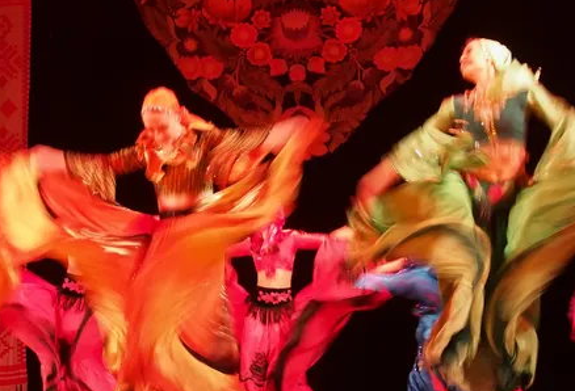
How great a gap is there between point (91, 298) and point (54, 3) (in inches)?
97.8

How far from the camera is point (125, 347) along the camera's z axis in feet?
14.1

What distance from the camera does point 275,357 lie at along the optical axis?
211 inches

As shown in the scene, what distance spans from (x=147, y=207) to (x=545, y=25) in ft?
8.06

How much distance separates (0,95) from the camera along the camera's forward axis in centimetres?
636

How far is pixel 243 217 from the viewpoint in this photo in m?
4.33

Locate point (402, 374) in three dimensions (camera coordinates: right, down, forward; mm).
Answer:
(622, 970, 5681)

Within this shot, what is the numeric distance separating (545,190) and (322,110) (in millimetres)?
1820

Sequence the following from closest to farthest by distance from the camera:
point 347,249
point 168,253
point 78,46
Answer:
point 168,253 → point 347,249 → point 78,46

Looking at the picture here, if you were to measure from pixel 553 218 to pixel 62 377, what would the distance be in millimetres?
2777

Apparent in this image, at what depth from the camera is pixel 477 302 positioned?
4.28m

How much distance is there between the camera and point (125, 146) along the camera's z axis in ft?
20.2

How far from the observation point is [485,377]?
428 centimetres

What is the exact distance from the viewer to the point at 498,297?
4.31 meters

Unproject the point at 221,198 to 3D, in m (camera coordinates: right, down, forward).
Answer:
(-0.28, 0.01, 4.39)

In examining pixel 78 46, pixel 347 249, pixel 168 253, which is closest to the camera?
pixel 168 253

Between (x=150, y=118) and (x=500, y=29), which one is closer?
(x=150, y=118)

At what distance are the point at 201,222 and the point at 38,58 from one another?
2518mm

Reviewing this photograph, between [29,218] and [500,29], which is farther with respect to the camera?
[500,29]

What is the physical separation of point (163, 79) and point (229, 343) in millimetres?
2295

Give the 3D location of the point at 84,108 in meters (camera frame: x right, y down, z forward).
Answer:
(-1.20, -0.52, 6.24)

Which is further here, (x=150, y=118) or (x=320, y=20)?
(x=320, y=20)

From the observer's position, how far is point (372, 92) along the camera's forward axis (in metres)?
5.80
